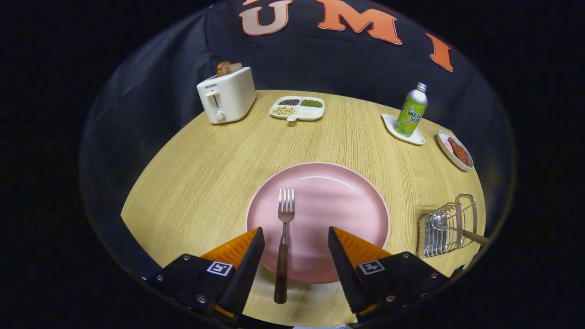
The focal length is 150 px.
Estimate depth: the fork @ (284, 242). 156 millimeters
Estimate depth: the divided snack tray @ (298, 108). 397 millimeters
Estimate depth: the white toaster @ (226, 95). 305 millimeters
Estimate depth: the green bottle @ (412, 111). 266 millimeters
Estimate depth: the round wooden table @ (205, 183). 251 millimeters
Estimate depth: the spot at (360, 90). 522 millimeters
